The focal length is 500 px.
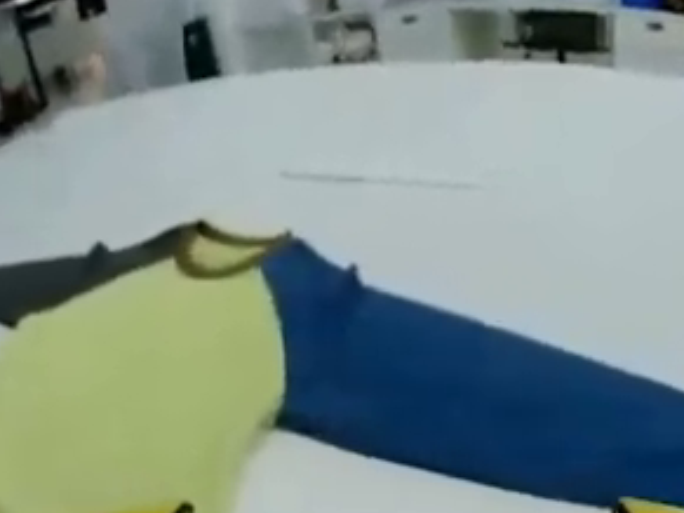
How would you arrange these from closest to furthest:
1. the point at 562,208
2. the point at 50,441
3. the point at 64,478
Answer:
1. the point at 64,478
2. the point at 50,441
3. the point at 562,208

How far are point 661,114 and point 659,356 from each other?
0.546m

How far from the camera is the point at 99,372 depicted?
380 millimetres

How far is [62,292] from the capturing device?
511mm

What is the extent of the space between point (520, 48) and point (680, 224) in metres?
3.077

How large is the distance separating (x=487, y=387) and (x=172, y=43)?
3232 millimetres

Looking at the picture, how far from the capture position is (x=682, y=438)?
22.4 cm

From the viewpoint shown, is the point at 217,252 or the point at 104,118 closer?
the point at 217,252

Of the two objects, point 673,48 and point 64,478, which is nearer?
point 64,478

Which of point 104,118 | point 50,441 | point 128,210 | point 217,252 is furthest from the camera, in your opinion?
point 104,118

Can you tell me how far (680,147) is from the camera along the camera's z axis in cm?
53.9

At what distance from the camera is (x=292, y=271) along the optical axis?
0.443 metres

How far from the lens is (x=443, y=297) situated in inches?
14.92

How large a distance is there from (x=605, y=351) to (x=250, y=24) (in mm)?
3095

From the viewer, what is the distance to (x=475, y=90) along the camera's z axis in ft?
2.722

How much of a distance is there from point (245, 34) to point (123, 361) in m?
2.910

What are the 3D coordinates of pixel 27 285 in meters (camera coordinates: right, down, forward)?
(-0.408, 0.030, 0.551)

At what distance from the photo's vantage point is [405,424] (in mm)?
284

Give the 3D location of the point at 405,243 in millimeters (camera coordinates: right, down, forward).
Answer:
(58, -12, 455)

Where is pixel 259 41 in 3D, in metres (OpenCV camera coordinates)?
(-0.549, -1.371, 2.959)

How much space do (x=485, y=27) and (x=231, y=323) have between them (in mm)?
2889

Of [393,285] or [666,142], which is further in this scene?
[666,142]

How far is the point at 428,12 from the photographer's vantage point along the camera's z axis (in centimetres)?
222.0
